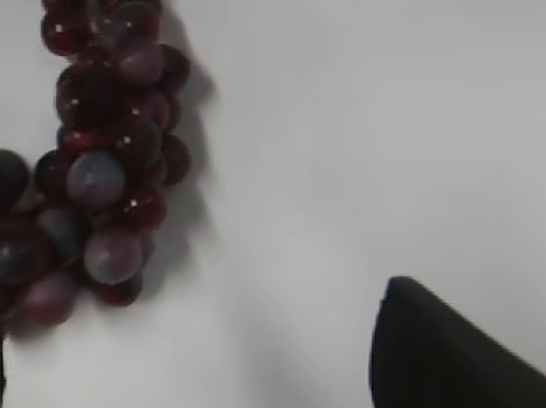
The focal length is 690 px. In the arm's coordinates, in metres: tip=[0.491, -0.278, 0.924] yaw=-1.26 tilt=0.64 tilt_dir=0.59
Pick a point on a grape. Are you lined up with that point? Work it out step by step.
Grape: at (11, 188)
Spot straight below the gripper: (259, 330)
Error right in the picture ≈ -0.069 m
Error up in the picture ≈ 0.045 m
Picture right, in the arm's axes = (cos(yaw), sin(yaw)) = (cos(-1.26), sin(-1.26)) = (0.306, -0.952)
Picture up, in the arm's axes = (-sin(yaw), cos(yaw)) = (0.952, 0.306)
Move = error right × picture right + error up × picture up = -0.069 × (0.306, -0.952) + 0.045 × (0.952, 0.306) = (0.022, 0.079) m
Goal = tip + move = (0.491, -0.278) + (0.022, 0.079) = (0.513, -0.199) m
Length of the move = √(0.022² + 0.079²) = 0.082 m
Lined up (within 0.02 m)? 0.082 ≥ 0.02, so no
